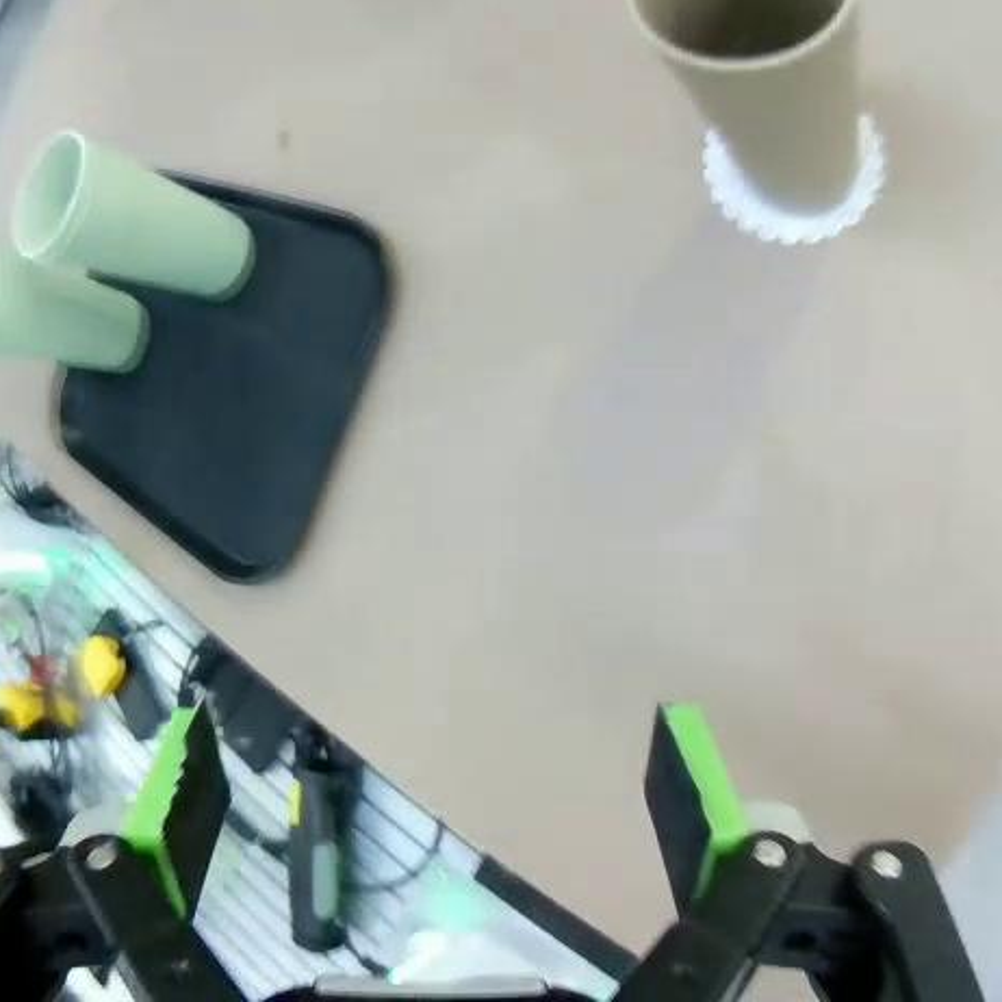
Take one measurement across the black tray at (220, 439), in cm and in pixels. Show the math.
Actual span ≈ 26.2 cm
Opposite edges: (157, 526), (278, 198)
Apparent span = √((278 − 157)² + (526 − 198)²) = 350 px
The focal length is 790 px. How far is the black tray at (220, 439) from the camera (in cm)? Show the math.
Distance from the camera = focal length × actual span / apparent span = 790 × 26.2 / 350 = 59.1 cm
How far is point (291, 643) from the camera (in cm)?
52.2
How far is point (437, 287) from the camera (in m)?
0.470
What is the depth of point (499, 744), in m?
0.433
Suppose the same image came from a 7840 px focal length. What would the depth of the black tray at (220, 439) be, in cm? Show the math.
Distance from the camera = focal length × actual span / apparent span = 7840 × 26.2 / 350 = 586.9 cm
